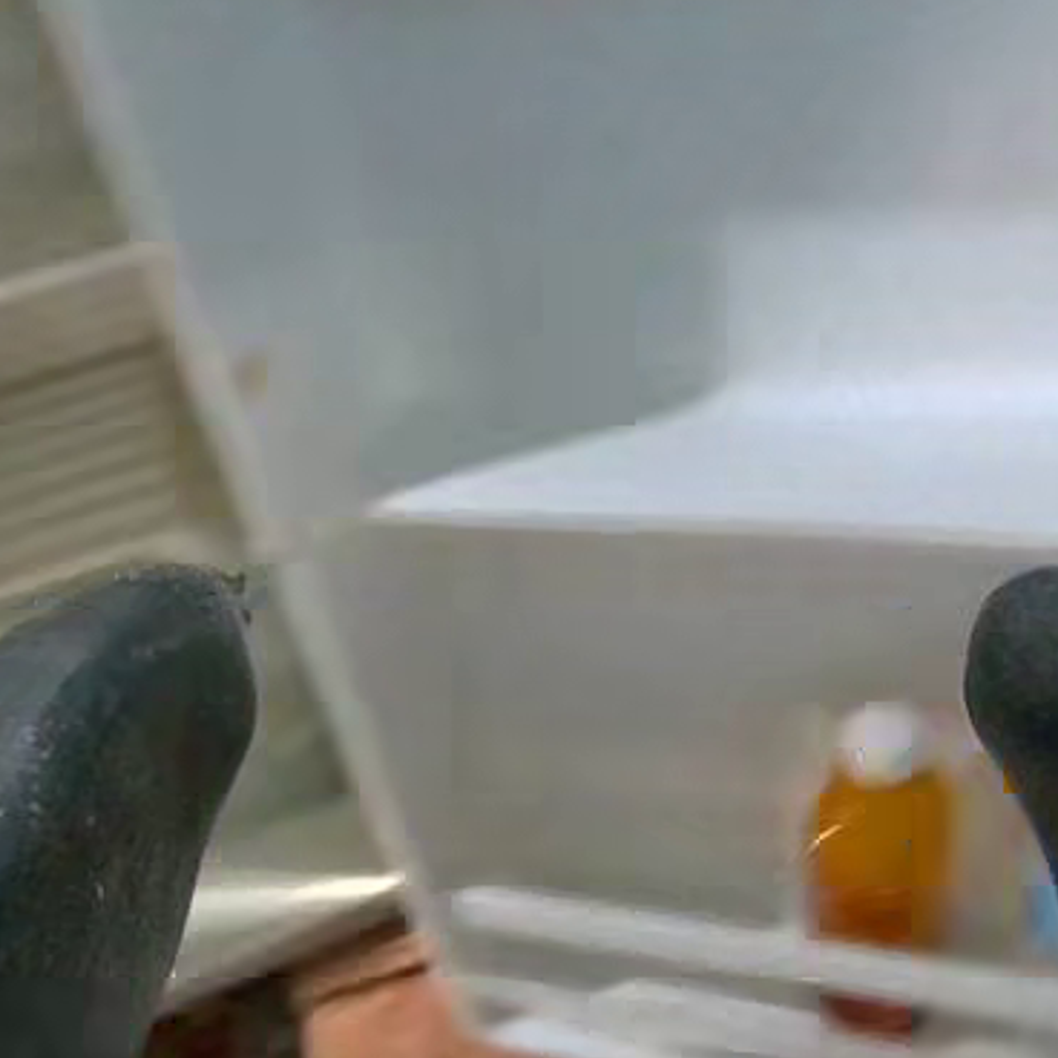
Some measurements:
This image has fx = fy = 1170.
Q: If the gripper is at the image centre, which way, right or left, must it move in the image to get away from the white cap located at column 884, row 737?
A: left
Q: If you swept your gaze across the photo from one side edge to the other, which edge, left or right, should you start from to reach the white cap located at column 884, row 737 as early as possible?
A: right
